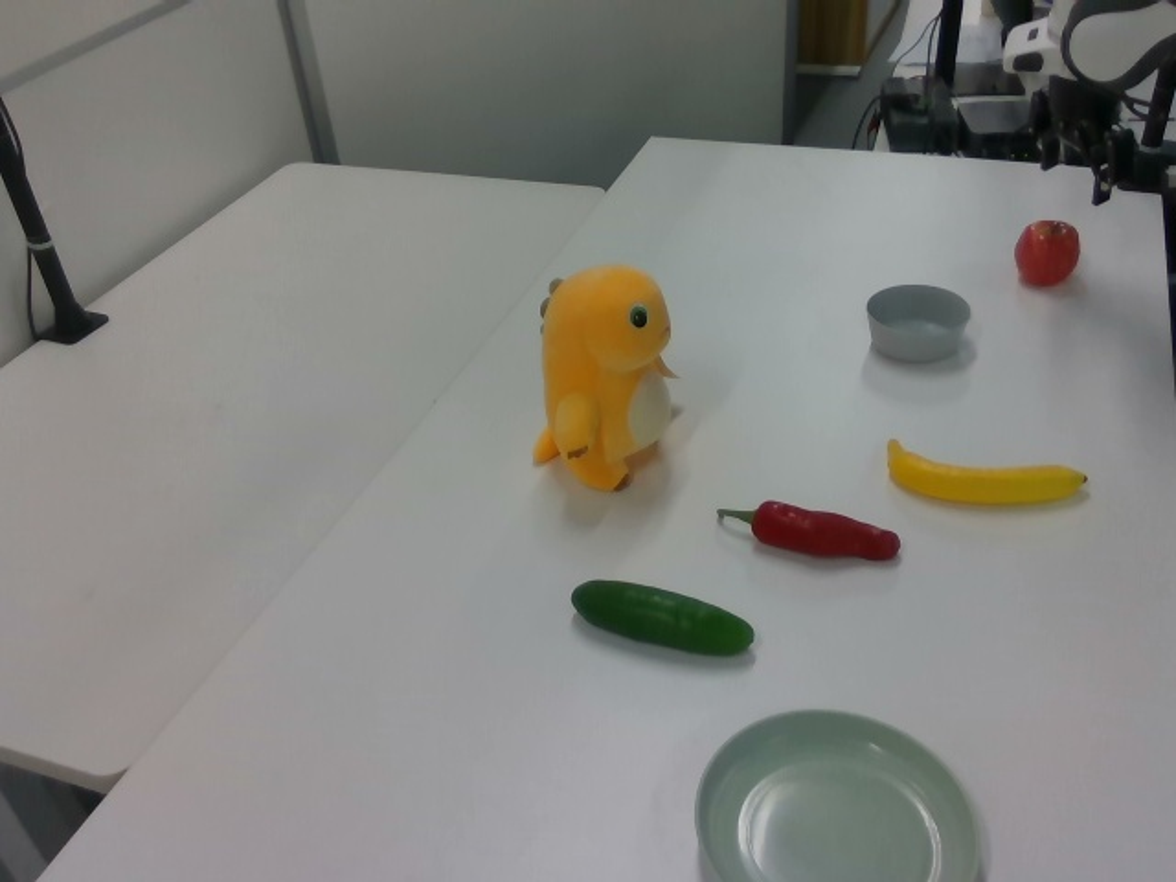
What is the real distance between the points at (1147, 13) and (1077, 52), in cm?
7.6
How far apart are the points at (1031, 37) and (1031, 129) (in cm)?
15.8
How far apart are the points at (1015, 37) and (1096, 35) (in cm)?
20.1
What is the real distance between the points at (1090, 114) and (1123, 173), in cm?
8.2
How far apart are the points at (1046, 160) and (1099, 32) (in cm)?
33.4
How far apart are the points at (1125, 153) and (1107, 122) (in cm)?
4.1
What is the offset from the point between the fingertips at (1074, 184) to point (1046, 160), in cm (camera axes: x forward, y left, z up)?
1.8, 2.6, 3.4
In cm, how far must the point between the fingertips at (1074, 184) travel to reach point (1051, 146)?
5.5
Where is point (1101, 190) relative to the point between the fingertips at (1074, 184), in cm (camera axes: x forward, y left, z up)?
-5.2, -1.0, -1.8
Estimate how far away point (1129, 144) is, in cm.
125.9
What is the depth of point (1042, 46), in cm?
122.2
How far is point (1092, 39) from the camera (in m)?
1.07
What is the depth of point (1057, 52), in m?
1.21
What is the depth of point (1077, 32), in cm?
108.7
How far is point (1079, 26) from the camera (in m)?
1.08
